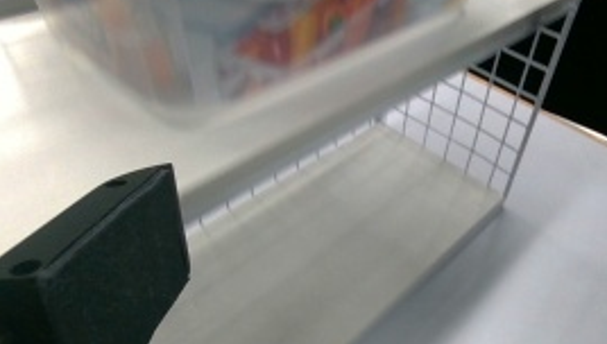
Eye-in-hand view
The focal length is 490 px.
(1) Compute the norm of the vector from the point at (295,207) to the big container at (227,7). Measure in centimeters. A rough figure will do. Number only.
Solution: 26
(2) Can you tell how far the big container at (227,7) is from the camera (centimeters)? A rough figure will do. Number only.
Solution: 17
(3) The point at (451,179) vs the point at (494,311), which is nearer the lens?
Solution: point at (494,311)
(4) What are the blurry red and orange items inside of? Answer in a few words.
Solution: A clear plastic container
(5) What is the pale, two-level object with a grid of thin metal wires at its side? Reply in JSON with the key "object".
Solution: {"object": "shelf"}
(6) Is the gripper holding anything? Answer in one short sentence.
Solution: The gripper does not appear to be holding anything.
